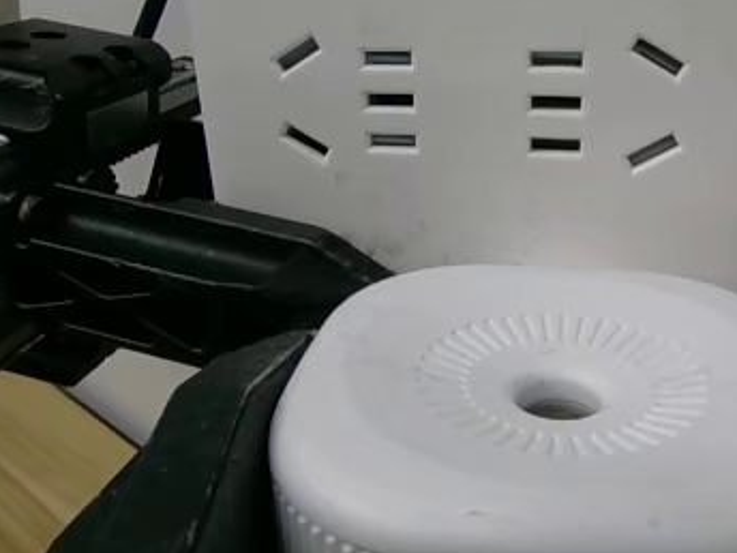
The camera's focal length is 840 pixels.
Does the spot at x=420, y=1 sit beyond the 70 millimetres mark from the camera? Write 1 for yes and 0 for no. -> 1
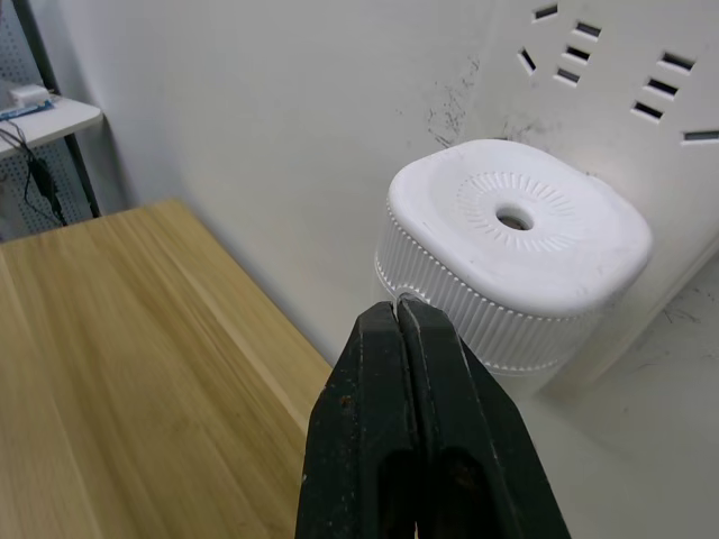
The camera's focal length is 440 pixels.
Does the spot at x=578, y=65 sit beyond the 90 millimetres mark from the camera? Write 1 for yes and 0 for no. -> 1
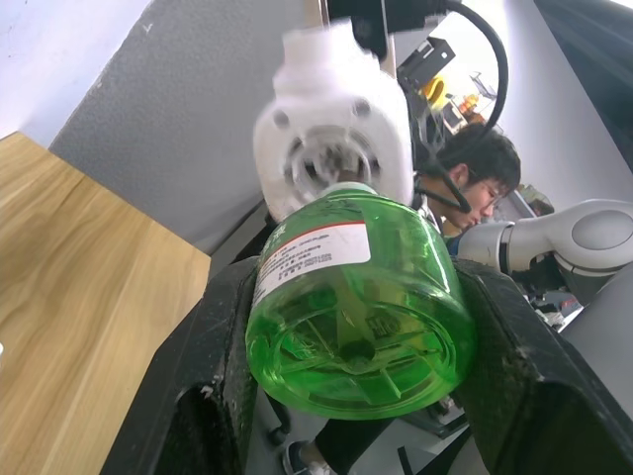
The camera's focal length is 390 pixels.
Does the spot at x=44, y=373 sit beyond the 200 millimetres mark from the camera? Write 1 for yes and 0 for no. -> 1
